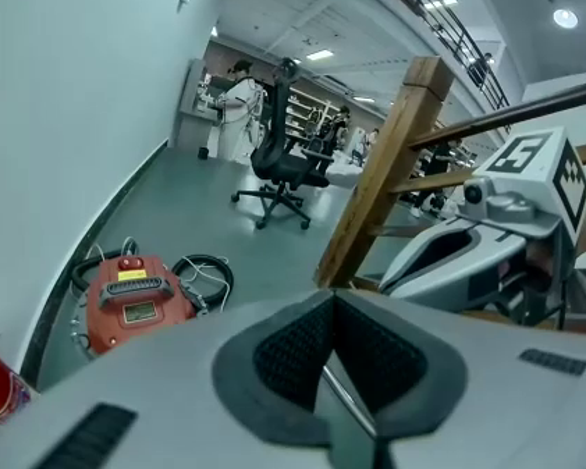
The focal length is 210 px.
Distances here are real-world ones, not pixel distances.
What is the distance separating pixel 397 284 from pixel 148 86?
1.657 meters

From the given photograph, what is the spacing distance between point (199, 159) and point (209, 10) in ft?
5.423

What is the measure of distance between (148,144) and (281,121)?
112.9cm

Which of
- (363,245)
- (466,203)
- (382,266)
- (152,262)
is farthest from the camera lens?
(382,266)

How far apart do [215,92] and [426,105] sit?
15.488ft

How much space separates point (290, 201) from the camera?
1707 millimetres

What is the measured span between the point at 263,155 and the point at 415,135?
0.972 metres

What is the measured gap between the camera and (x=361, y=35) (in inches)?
93.83

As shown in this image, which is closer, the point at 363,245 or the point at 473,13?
the point at 363,245

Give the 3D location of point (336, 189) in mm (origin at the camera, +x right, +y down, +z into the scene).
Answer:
(610, -629, 2914)

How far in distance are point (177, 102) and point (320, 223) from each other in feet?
6.463

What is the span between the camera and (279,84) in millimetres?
1103

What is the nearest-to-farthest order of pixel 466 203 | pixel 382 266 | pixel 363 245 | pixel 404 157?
pixel 466 203, pixel 404 157, pixel 363 245, pixel 382 266

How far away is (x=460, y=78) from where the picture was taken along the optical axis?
2.193 m

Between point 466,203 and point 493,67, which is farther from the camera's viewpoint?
point 493,67

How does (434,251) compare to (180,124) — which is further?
(180,124)

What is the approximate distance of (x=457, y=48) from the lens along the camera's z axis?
2.057m

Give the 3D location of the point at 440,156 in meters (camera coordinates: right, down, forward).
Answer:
(2.435, -1.226, 2.787)

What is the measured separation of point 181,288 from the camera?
0.461 meters

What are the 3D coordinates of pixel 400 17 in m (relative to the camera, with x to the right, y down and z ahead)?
(1.269, -2.719, 1.553)

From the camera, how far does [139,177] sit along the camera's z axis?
1457 millimetres

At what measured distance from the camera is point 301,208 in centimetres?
201.9

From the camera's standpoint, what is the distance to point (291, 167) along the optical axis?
1397mm
